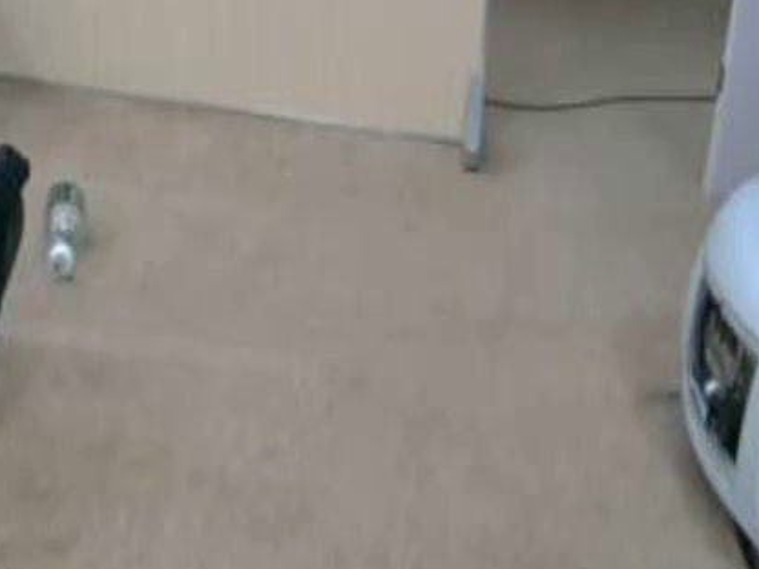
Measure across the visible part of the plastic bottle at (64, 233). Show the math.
Real size: about 12.9 cm
Edge pixels: (64, 181), (64, 279)
Size in pixels = 279 - 181 = 98 px
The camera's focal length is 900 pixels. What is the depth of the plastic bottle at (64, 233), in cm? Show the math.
Distance from the camera = focal length * real size / size in pixels = 900 * 12.9 / 98 = 118.5 cm
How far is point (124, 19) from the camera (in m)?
1.820
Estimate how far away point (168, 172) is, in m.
1.545
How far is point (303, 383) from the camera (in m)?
1.046
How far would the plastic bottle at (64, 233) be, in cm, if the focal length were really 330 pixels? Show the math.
Distance from the camera = focal length * real size / size in pixels = 330 * 12.9 / 98 = 43.4 cm
